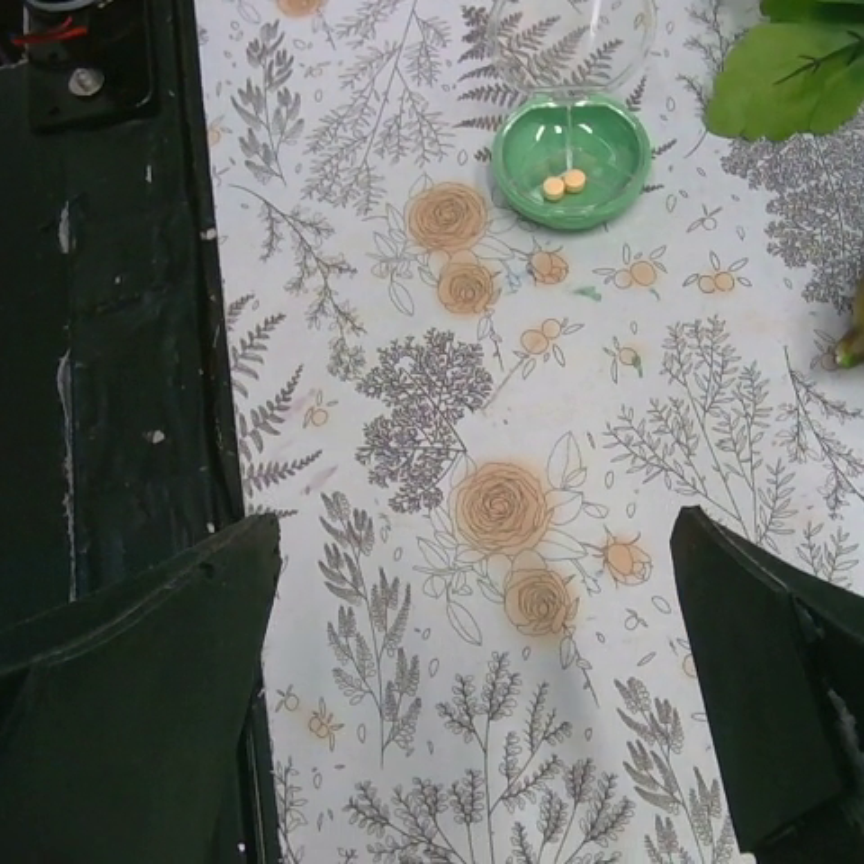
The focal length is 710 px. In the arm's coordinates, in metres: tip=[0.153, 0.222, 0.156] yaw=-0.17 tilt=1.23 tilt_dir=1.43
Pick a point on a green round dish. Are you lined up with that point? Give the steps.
Green round dish: at (603, 139)
Where the gripper would land if it went straight down: (503, 612)
Offset right in the picture ≈ 0.051 m
Offset up in the picture ≈ 0.224 m
Picture right, in the arm's axes = (cos(yaw), sin(yaw)) = (cos(-0.17), sin(-0.17)) = (0.986, -0.169)
Picture up, in the arm's axes = (-sin(yaw), cos(yaw)) = (0.169, 0.986)
Move = offset right × picture right + offset up × picture up = 0.051 × (0.986, -0.169) + 0.224 × (0.169, 0.986) = (0.088, 0.212) m
Goal = tip + move = (0.153, 0.222) + (0.088, 0.212) = (0.241, 0.434) m
Distance to move = √(0.088² + 0.212²) = 0.230 m
Lined up (within 0.02 m)? 0.230 ≥ 0.02, so no
